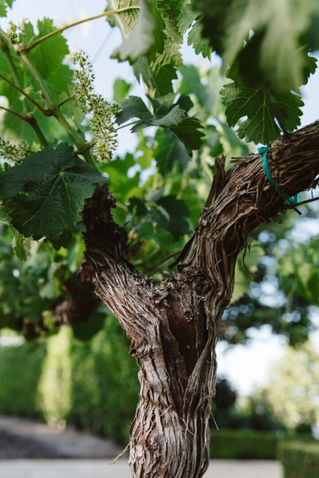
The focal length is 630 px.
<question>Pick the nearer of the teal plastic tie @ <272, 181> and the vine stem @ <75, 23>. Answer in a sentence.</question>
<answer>The teal plastic tie is nearer.</answer>
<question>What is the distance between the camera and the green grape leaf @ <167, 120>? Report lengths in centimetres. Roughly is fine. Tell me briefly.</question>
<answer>Somewhere near 62 cm.</answer>
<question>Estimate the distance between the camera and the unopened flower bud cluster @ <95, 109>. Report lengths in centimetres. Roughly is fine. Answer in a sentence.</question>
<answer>I'd say 60 cm.</answer>
